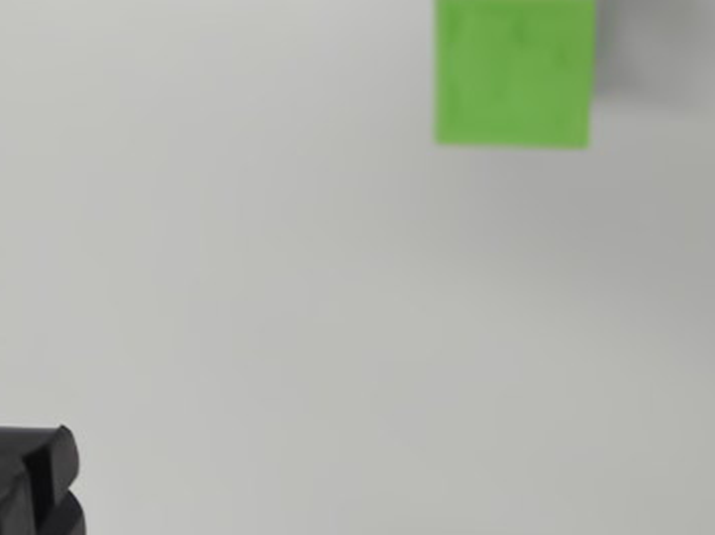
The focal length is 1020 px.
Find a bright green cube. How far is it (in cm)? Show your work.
Pixel: (516, 31)
Edges: (437, 60), (592, 60)
Apparent size = 592 − 437 = 155 px
Actual size ≈ 5.3 cm
Distance from the camera = focal length × actual size ÷ apparent size = 1020 × 5.3 ÷ 155 = 34.9 cm
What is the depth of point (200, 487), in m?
0.52
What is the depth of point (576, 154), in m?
0.47
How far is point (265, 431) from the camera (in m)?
0.51
